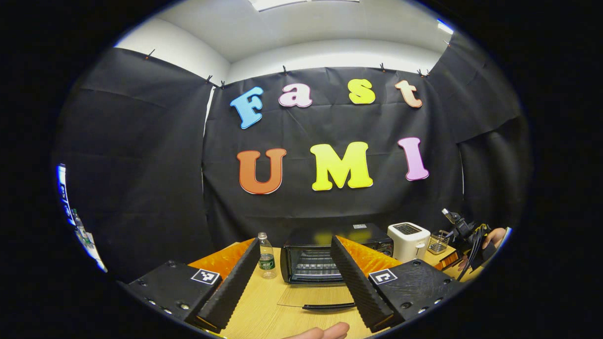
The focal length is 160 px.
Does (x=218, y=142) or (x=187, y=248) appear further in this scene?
(x=218, y=142)

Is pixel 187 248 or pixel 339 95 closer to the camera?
pixel 187 248

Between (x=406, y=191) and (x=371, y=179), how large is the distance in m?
0.217

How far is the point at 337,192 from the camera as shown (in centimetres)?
81.1

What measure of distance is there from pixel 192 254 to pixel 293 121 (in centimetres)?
110.7

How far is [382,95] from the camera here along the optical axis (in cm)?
85.5

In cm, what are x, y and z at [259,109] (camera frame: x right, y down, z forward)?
(-27.3, -44.5, 93.6)

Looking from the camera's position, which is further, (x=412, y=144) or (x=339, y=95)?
(x=339, y=95)

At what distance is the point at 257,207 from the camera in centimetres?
84.0

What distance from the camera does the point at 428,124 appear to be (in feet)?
2.291

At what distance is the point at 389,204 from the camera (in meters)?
0.730

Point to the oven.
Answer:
(312, 261)

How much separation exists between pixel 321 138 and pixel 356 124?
23.9 centimetres

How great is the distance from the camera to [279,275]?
0.439 m

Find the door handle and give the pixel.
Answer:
(328,307)

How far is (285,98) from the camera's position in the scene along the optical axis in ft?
3.059

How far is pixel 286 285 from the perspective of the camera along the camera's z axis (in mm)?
375

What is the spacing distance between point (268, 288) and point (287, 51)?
226.2 centimetres

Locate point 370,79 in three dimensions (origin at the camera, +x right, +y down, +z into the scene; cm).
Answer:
(50.6, -74.1, 88.8)
